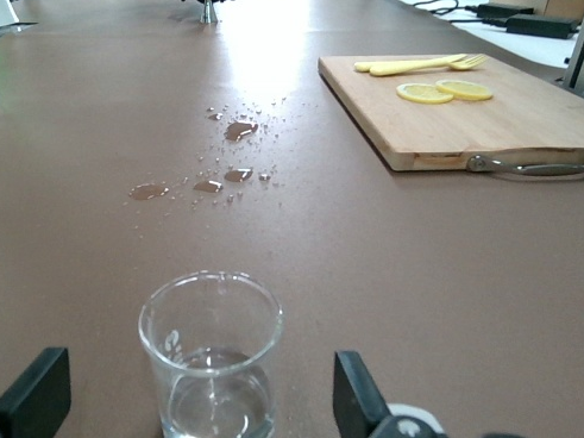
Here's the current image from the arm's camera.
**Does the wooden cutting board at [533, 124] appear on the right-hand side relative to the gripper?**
yes

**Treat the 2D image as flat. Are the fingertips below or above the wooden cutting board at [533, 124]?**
below

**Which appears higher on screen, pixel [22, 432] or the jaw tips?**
the jaw tips

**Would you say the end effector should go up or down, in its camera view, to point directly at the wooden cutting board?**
up

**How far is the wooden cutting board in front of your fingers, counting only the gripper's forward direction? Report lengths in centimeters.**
25.9 centimeters

